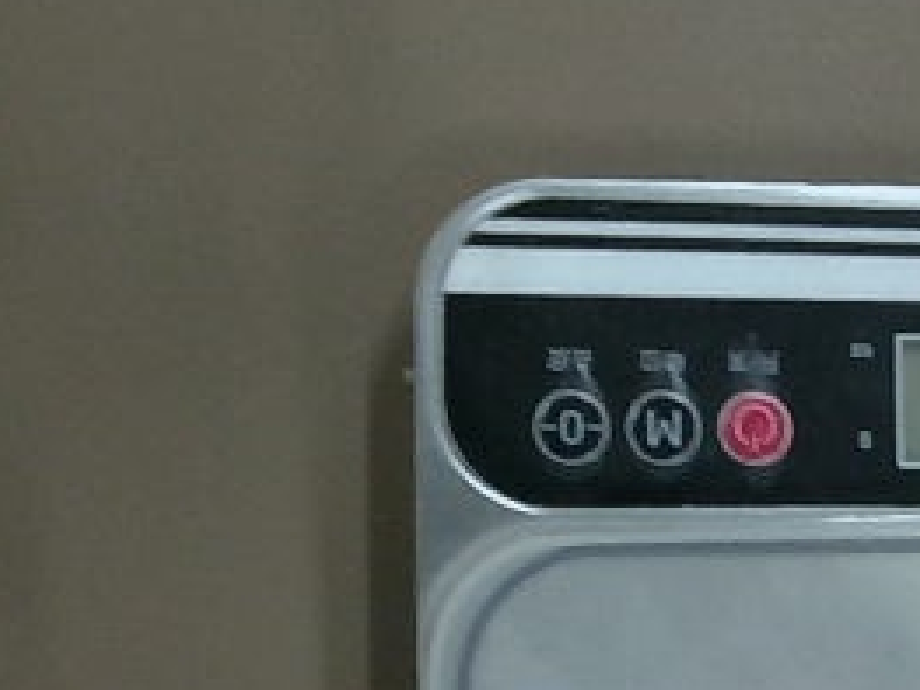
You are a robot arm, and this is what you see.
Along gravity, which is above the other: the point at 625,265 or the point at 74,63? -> The point at 625,265.
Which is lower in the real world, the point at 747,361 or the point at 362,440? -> The point at 362,440.
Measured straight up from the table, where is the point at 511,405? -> Approx. 22 mm.
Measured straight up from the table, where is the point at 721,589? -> Approx. 37 mm.
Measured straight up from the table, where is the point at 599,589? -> Approx. 37 mm.
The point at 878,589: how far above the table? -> Approx. 37 mm.
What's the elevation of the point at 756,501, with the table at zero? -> Approx. 22 mm.
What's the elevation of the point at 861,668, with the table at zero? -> Approx. 38 mm.
